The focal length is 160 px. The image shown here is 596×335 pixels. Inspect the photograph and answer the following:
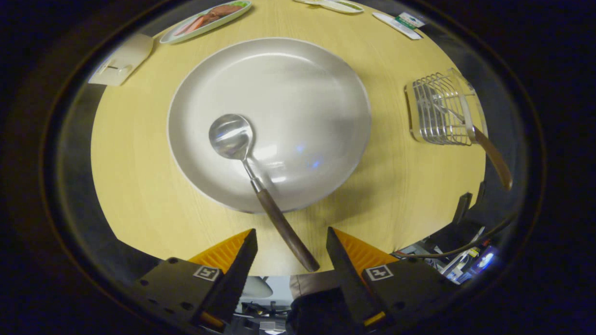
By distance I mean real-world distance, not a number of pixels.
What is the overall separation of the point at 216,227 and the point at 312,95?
0.23 m

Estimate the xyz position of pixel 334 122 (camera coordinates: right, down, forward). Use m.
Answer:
(0.042, -0.061, 0.174)

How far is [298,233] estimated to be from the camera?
189mm

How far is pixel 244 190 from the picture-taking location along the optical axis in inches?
6.64

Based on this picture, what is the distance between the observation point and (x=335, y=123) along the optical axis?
17.3 centimetres

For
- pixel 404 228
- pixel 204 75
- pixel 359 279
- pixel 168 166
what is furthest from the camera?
pixel 404 228

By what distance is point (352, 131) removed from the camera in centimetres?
16.2

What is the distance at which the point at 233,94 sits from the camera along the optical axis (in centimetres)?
16.6

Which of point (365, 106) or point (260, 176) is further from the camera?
point (260, 176)

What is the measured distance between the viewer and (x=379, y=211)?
0.19 metres

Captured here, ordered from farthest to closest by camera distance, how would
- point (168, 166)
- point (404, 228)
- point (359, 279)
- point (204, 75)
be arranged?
point (404, 228)
point (168, 166)
point (204, 75)
point (359, 279)

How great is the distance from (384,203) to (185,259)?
1.138 feet

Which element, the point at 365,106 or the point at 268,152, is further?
the point at 268,152

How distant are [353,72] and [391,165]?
0.476 feet

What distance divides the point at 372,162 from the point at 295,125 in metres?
0.11

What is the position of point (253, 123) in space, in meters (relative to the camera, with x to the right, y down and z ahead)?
(-0.051, -0.060, 0.174)

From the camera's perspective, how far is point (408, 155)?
19.0cm

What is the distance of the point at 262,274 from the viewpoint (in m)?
0.19

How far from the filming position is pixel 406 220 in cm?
19.8

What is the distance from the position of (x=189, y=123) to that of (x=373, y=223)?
29.1 cm

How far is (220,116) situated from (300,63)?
0.13m

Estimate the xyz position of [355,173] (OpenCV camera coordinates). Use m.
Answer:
(0.072, 0.008, 0.188)

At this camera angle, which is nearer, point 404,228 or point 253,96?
point 253,96
